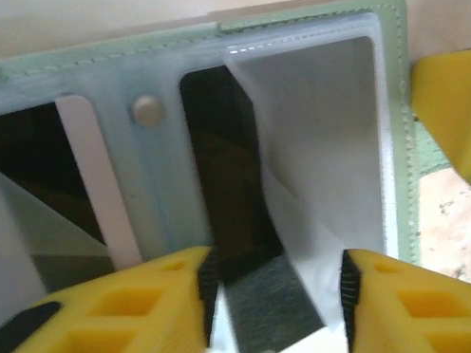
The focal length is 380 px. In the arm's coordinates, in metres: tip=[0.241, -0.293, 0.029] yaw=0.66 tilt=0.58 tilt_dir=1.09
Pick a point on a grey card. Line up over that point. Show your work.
Grey card: at (264, 311)
Where the gripper would land: (259, 246)
Gap right in the image: about 0.001 m
Gap up in the image: about -0.023 m
Image right, in the arm's axes = (cos(yaw), sin(yaw)) = (cos(0.66), sin(0.66)) = (0.790, 0.613)
Image up, in the arm's axes = (-sin(yaw), cos(yaw)) = (-0.613, 0.790)
Move = gap right * image right + gap up * image up = 0.001 * (0.790, 0.613) + (-0.023) * (-0.613, 0.790) = (0.015, -0.018) m
Target = tip + move = (0.241, -0.293) + (0.015, -0.018) = (0.256, -0.311) m
Distance to move = sqrt(0.015^2 + (-0.018)^2) = 0.023 m
Lined up to begin with (within 0.02 m)? 0.023 >= 0.02, so no
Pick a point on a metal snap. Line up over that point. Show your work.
Metal snap: at (148, 110)
Where the gripper would land: (259, 246)
Gap right in the image: about -0.027 m
Gap up in the image: about 0.040 m
Image right, in the arm's axes = (cos(yaw), sin(yaw)) = (cos(0.66), sin(0.66)) = (0.790, 0.613)
Image up, in the arm's axes = (-sin(yaw), cos(yaw)) = (-0.613, 0.790)
Move = gap right * image right + gap up * image up = -0.027 * (0.790, 0.613) + 0.040 * (-0.613, 0.790) = (-0.046, 0.015) m
Target = tip + move = (0.241, -0.293) + (-0.046, 0.015) = (0.195, -0.278) m
Distance to move = sqrt((-0.046)^2 + 0.015^2) = 0.048 m
Lined up to begin with (within 0.02 m)? 0.048 >= 0.02, so no
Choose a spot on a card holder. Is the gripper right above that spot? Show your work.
Card holder: at (302, 10)
Where the gripper would land: (259, 246)
Gap right in the image: about 0.014 m
Gap up in the image: about 0.062 m
Image right, in the arm's axes = (cos(yaw), sin(yaw)) = (cos(0.66), sin(0.66)) = (0.790, 0.613)
Image up, in the arm's axes = (-sin(yaw), cos(yaw)) = (-0.613, 0.790)
Move = gap right * image right + gap up * image up = 0.014 * (0.790, 0.613) + 0.062 * (-0.613, 0.790) = (-0.027, 0.058) m
Target = tip + move = (0.241, -0.293) + (-0.027, 0.058) = (0.214, -0.235) m
Distance to move = sqrt((-0.027)^2 + 0.058^2) = 0.064 m
Lined up (within 0.02 m)? 0.064 >= 0.02, so no
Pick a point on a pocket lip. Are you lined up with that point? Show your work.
Pocket lip: at (300, 43)
Where the gripper would land: (259, 246)
Gap right in the image: about 0.011 m
Gap up in the image: about 0.055 m
Image right, in the arm's axes = (cos(yaw), sin(yaw)) = (cos(0.66), sin(0.66)) = (0.790, 0.613)
Image up, in the arm's axes = (-sin(yaw), cos(yaw)) = (-0.613, 0.790)
Move = gap right * image right + gap up * image up = 0.011 * (0.790, 0.613) + 0.055 * (-0.613, 0.790) = (-0.025, 0.050) m
Target = tip + move = (0.241, -0.293) + (-0.025, 0.050) = (0.216, -0.243) m
Distance to move = sqrt((-0.025)^2 + 0.050^2) = 0.056 m
Lined up (within 0.02 m)? 0.056 >= 0.02, so no
